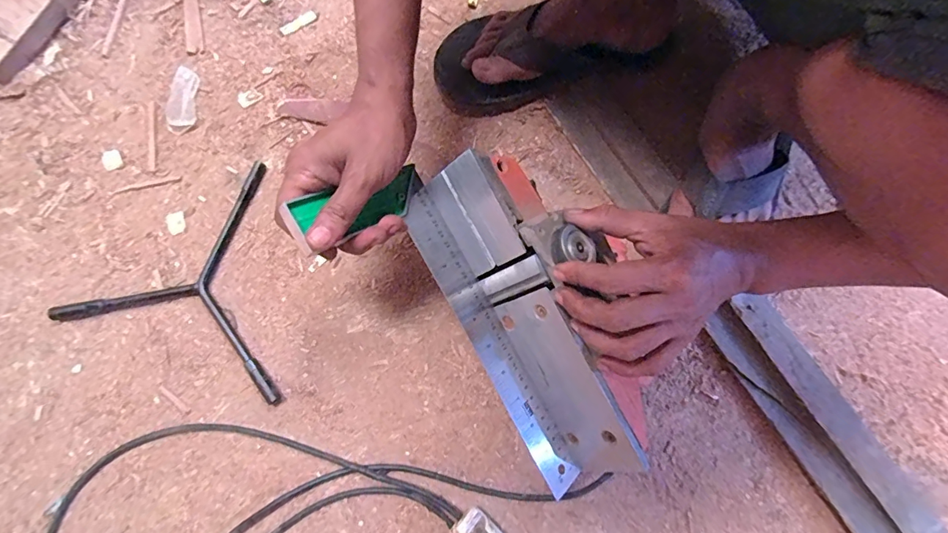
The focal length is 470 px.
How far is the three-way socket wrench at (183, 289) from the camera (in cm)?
47.3
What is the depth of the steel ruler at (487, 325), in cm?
39.2
